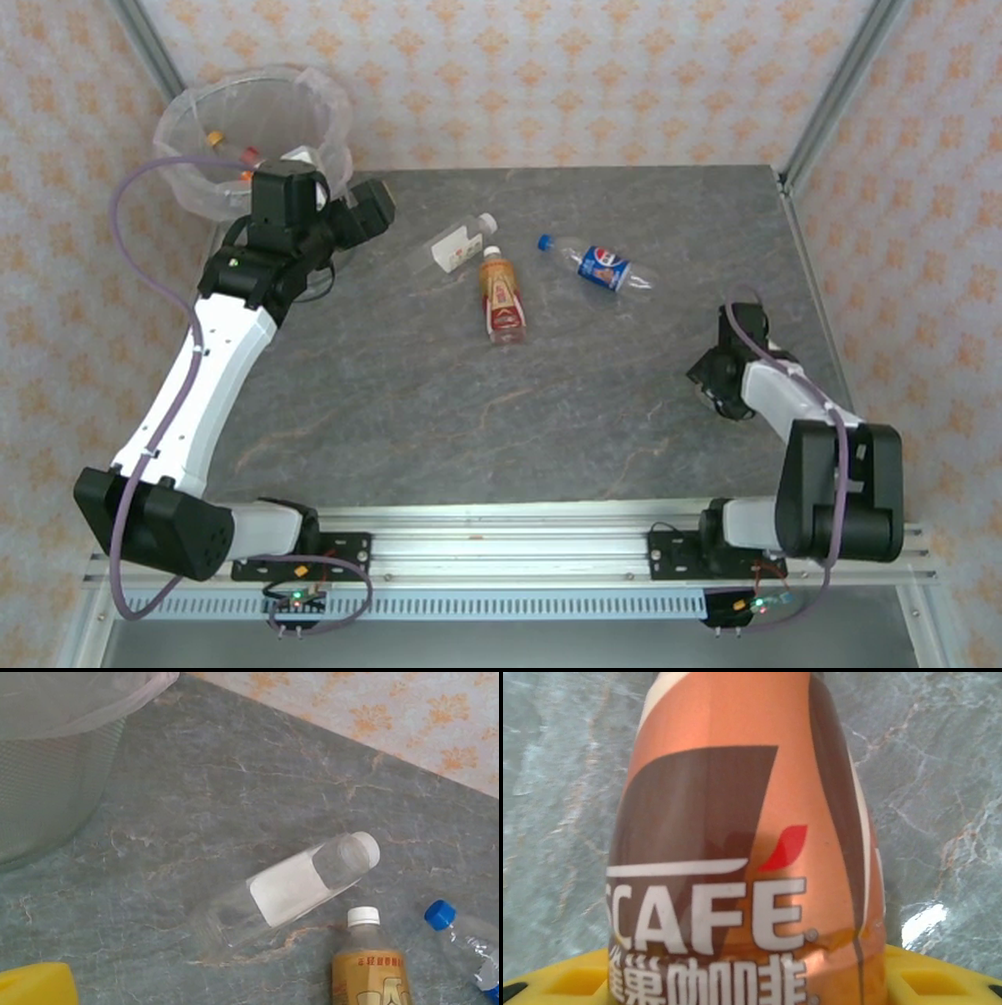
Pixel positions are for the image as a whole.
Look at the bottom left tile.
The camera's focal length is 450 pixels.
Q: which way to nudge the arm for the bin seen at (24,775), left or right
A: Left.
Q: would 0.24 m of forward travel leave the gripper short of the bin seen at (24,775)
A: No.
